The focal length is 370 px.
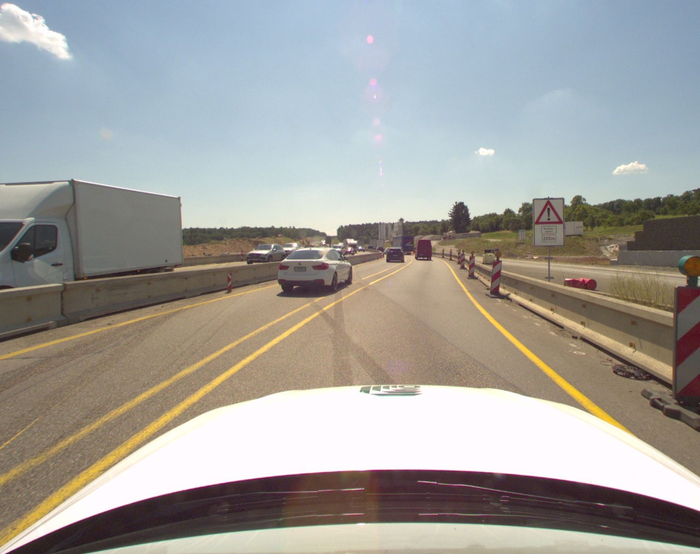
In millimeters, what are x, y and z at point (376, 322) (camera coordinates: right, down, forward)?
(594, 907, 7615)

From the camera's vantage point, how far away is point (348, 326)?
7.13m

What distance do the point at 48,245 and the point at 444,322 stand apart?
337 inches

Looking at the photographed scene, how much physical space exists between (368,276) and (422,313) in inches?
426

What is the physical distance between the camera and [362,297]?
1102cm

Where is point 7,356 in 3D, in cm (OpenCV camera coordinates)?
(-468, 105, 574)

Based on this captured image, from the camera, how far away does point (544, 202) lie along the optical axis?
1395cm

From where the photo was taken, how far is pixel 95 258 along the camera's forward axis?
33.0 ft

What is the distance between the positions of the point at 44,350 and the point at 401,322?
567 centimetres

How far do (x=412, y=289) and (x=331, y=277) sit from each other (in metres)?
3.11

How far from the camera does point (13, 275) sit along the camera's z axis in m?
8.25

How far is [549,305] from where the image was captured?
7917mm

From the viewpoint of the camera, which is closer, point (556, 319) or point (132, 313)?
point (556, 319)

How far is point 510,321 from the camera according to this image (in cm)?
763

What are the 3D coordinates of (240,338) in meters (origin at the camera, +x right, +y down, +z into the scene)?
(-1.76, 0.97, 6.45)

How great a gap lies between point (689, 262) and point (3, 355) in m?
42.3

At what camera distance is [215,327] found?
23.9 ft

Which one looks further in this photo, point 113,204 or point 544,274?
point 544,274

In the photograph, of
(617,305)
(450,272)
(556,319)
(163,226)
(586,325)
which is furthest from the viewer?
(450,272)

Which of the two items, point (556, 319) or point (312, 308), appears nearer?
point (556, 319)

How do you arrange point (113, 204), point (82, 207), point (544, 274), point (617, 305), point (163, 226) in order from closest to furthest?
point (617, 305) < point (82, 207) < point (113, 204) < point (163, 226) < point (544, 274)

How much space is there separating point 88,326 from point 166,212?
5989mm

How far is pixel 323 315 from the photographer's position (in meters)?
8.39
